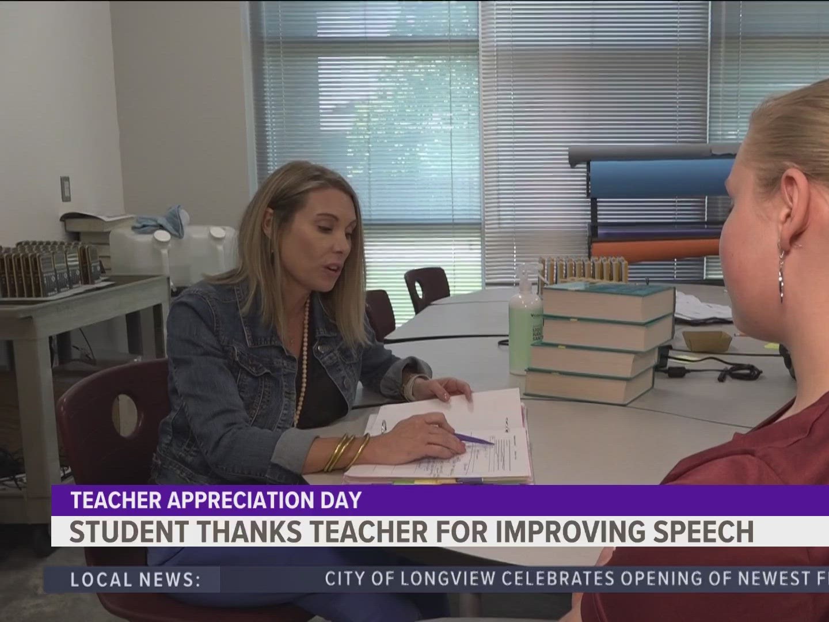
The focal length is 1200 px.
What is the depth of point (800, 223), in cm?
157.6
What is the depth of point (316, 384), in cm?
245.0
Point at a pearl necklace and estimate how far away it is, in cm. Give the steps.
Pixel: (303, 362)
Opposite edges: (297, 425), (308, 296)
Size in pixels = sqrt((308 - 297)^2 + (425 - 296)^2) = 129 px
True size: about 26.7 cm
Distance from the camera = focal length * true size / size in pixels = 1200 * 26.7 / 129 = 248.4 cm
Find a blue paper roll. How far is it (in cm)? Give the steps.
Pixel: (660, 178)
Opposite edges: (592, 181), (729, 175)
Size in pixels = sqrt((729 - 592)^2 + (181 - 175)^2) = 137 px
True size: about 49.3 cm
Distance from the camera = focal length * true size / size in pixels = 1200 * 49.3 / 137 = 431.8 cm
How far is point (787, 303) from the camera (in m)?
1.61
